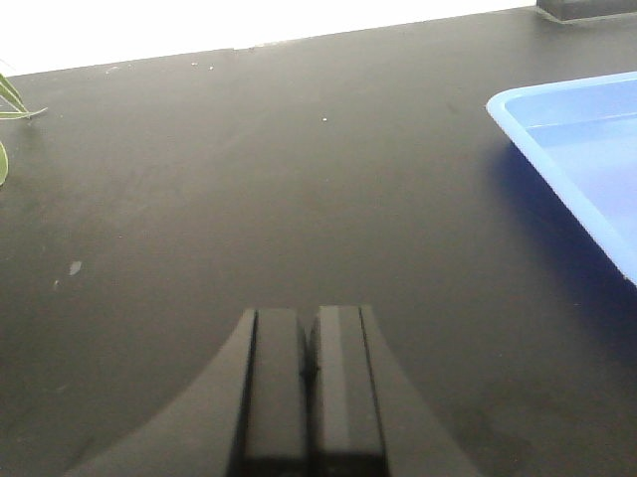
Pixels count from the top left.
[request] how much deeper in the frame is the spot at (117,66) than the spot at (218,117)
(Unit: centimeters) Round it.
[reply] It's 19cm deeper.
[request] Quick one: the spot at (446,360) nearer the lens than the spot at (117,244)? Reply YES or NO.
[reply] YES
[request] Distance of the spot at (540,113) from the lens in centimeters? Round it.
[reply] Somewhere near 42cm.
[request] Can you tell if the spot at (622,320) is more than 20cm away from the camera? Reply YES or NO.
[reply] YES
